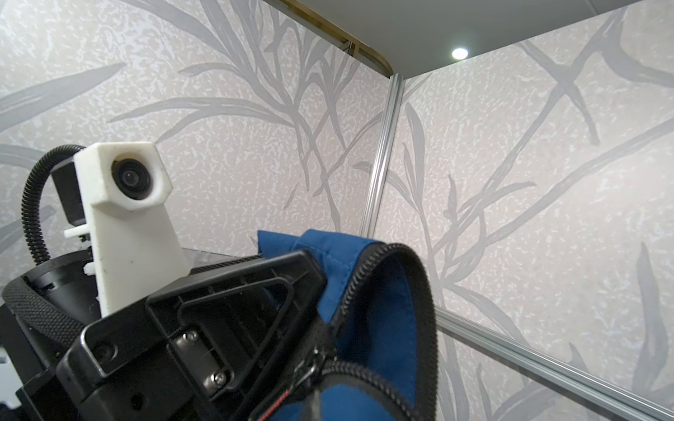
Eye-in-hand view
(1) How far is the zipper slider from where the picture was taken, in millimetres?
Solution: 97mm
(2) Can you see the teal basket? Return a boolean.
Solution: False
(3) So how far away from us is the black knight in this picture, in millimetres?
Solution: Black knight not visible
